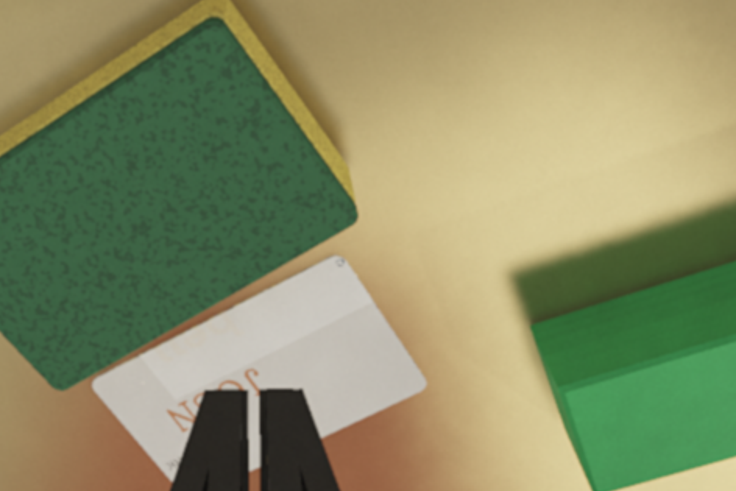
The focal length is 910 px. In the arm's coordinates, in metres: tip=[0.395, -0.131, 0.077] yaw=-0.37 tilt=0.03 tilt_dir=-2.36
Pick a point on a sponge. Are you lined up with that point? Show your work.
Sponge: pixel (138, 197)
Where the gripper would land: (257, 22)
Error right in the image ≈ -0.028 m
Error up in the image ≈ -0.035 m
Image right, in the arm's axes = (cos(yaw), sin(yaw)) = (cos(-0.37), sin(-0.37)) = (0.932, -0.362)
Image up, in the arm's axes = (-sin(yaw), cos(yaw)) = (0.362, 0.932)
Move = error right · image right + error up · image up = -0.028 · (0.932, -0.362) + (-0.035) · (0.362, 0.932) = (-0.039, -0.022) m
Goal = tip + move = (0.395, -0.131) + (-0.039, -0.022) = (0.356, -0.153) m
Length of the move = √((-0.039)² + (-0.022)²) = 0.045 m
Lined up (within 0.02 m)? 0.045 ≥ 0.02, so no
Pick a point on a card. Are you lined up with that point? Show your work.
Card: pixel (268, 348)
Where the gripper would land: (257, 22)
Error right in the image ≈ 0.003 m
Error up in the image ≈ -0.097 m
Image right, in the arm's axes = (cos(yaw), sin(yaw)) = (cos(-0.37), sin(-0.37)) = (0.932, -0.362)
Image up, in the arm's axes = (-sin(yaw), cos(yaw)) = (0.362, 0.932)
Move = error right · image right + error up · image up = 0.003 · (0.932, -0.362) + (-0.097) · (0.362, 0.932) = (-0.032, -0.091) m
Goal = tip + move = (0.395, -0.131) + (-0.032, -0.091) = (0.363, -0.222) m
Length of the move = √((-0.032)² + (-0.091)²) = 0.096 m
Lined up (within 0.02 m)? 0.096 ≥ 0.02, so no
